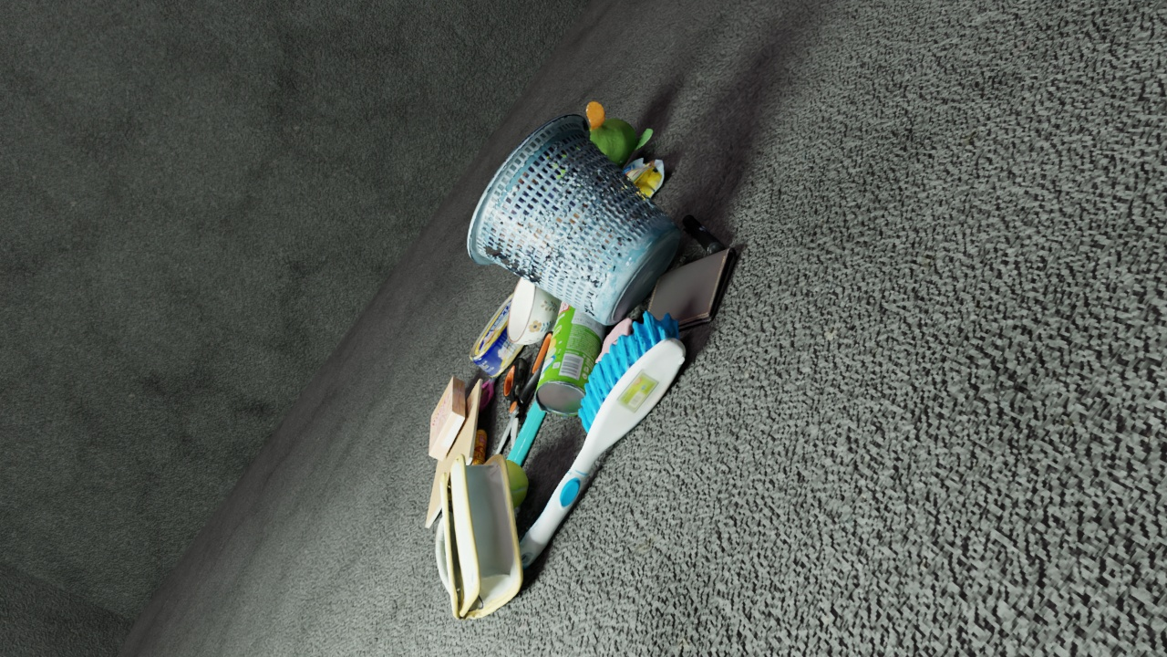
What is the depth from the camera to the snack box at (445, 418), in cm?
136.6
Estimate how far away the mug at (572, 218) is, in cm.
131.4
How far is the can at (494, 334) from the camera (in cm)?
137.2
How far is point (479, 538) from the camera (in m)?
0.919
